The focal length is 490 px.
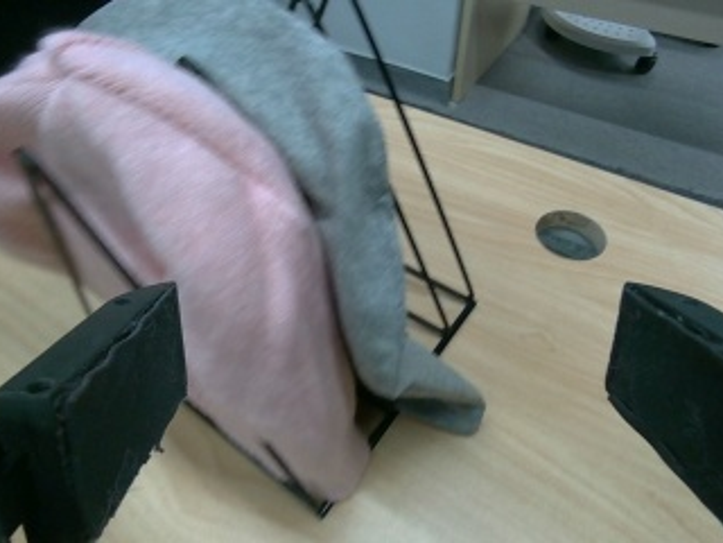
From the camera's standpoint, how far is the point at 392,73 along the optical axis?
1.536m

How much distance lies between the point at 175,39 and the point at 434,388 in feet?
0.561

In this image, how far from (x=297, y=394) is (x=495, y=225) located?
23.9cm

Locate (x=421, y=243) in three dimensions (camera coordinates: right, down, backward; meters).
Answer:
(0.043, -0.020, -0.354)

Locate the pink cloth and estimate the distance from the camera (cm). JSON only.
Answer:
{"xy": [202, 238], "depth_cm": 14.7}

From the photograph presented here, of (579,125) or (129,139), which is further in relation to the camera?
(579,125)

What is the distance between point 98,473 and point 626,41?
184.6cm

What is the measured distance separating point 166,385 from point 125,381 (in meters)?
0.014

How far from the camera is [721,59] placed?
1618mm

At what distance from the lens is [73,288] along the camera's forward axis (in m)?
0.334

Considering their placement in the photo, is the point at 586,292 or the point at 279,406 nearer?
the point at 279,406

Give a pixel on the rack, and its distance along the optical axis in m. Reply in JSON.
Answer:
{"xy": [441, 306], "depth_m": 0.318}

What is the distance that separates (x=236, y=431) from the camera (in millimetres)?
185

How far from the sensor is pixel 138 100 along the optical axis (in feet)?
0.467

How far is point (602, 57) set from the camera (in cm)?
165.3

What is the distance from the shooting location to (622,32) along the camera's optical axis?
1537 millimetres

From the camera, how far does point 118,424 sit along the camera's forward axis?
6.8 cm

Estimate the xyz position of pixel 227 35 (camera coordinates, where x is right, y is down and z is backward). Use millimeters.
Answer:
(-46, -81, -167)

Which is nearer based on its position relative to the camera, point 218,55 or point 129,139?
point 129,139
